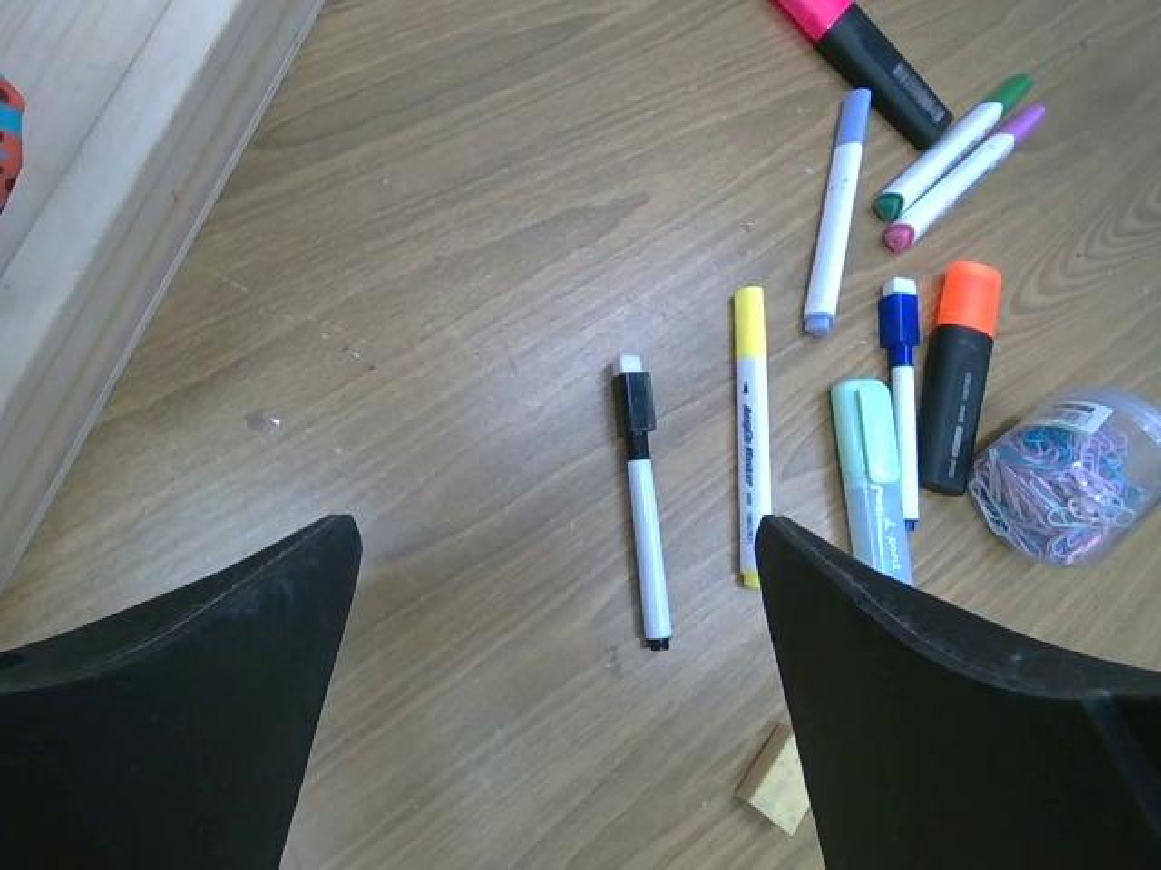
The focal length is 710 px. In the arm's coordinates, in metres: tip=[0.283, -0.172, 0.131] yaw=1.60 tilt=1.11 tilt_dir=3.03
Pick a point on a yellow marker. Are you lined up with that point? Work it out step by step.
Yellow marker: pixel (748, 461)
Where the gripper would land if lowered vertically: (484, 561)
Error right in the picture ≈ 0.102 m
Error up in the picture ≈ 0.040 m
Picture right, in the arm's axes = (cos(yaw), sin(yaw)) = (cos(1.60), sin(1.60)) = (-0.029, 1.000)
Picture up, in the arm's axes = (-sin(yaw), cos(yaw)) = (-1.000, -0.029)
Move = error right × picture right + error up × picture up = 0.102 × (-0.029, 1.000) + 0.040 × (-1.000, -0.029) = (-0.043, 0.101) m
New position = tip + move = (0.283, -0.172) + (-0.043, 0.101) = (0.240, -0.071) m
Distance to move = √((-0.043)² + 0.101²) = 0.110 m
Lined up (within 0.02 m)? 0.110 ≥ 0.02, so no
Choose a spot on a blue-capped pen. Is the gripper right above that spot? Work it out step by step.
Blue-capped pen: pixel (900, 294)
Where the gripper would land if lowered vertically: (484, 561)
Error right in the picture ≈ 0.176 m
Error up in the picture ≈ 0.117 m
Picture right, in the arm's axes = (cos(yaw), sin(yaw)) = (cos(1.60), sin(1.60)) = (-0.029, 1.000)
Picture up, in the arm's axes = (-sin(yaw), cos(yaw)) = (-1.000, -0.029)
Move = error right × picture right + error up × picture up = 0.176 × (-0.029, 1.000) + 0.117 × (-1.000, -0.029) = (-0.122, 0.173) m
New position = tip + move = (0.283, -0.172) + (-0.122, 0.173) = (0.161, 0.001) m
Distance to move = √((-0.122)² + 0.173²) = 0.212 m
Lined up (within 0.02 m)? 0.212 ≥ 0.02, so no
